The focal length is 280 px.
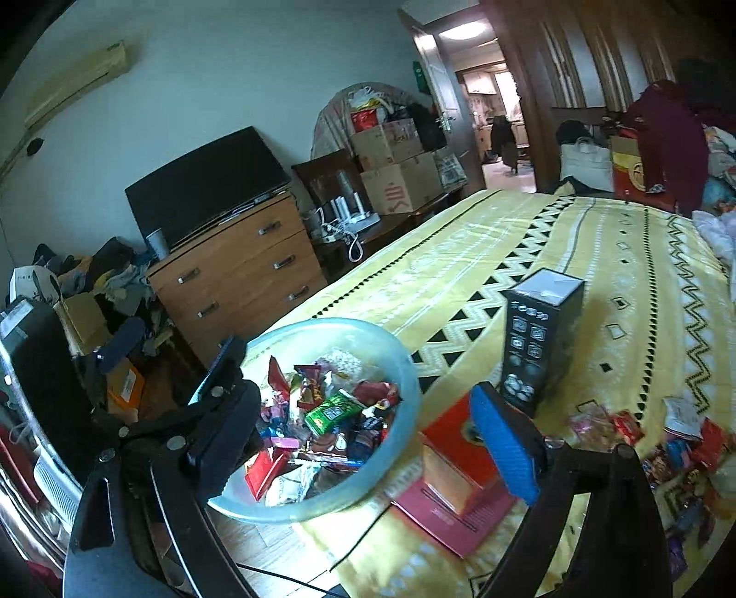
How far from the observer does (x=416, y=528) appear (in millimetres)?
249

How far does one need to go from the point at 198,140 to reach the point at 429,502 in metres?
1.816

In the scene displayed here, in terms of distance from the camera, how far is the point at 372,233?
1.564 metres

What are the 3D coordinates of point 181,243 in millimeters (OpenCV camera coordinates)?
(-869, -292, 1095)

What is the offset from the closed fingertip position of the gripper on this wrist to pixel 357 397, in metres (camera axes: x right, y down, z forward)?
(-0.014, 0.085, 0.232)

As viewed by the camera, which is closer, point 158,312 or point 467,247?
point 467,247

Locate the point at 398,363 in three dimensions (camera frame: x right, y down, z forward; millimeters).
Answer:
(39, 71, 340)

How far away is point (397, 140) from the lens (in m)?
1.575

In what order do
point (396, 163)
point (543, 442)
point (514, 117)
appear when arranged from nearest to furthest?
1. point (543, 442)
2. point (396, 163)
3. point (514, 117)

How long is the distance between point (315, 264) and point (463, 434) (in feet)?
4.251

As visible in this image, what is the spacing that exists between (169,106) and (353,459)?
1.867 m

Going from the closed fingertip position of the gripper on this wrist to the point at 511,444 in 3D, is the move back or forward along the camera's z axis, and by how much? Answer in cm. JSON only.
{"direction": "back", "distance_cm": 5.0}

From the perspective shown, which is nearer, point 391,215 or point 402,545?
point 402,545

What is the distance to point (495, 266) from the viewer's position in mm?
678

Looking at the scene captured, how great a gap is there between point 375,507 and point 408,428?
0.133 metres

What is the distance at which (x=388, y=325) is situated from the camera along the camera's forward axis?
2.008 feet

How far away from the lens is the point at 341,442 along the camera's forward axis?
28.4 cm

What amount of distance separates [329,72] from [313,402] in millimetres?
2215

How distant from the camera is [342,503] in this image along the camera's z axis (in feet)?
0.684

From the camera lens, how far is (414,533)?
24.4 centimetres

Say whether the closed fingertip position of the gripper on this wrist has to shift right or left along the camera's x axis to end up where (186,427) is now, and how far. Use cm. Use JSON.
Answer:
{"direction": "left", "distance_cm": 7.8}

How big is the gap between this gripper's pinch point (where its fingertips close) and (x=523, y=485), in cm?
8.2

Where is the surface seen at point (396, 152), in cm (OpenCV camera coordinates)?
(18.3, -95.9, 158.1)

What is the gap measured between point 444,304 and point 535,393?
0.327m

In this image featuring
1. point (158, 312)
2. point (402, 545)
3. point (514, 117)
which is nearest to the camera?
point (402, 545)

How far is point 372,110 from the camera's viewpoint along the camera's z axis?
1.588 meters

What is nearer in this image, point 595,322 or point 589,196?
point 595,322
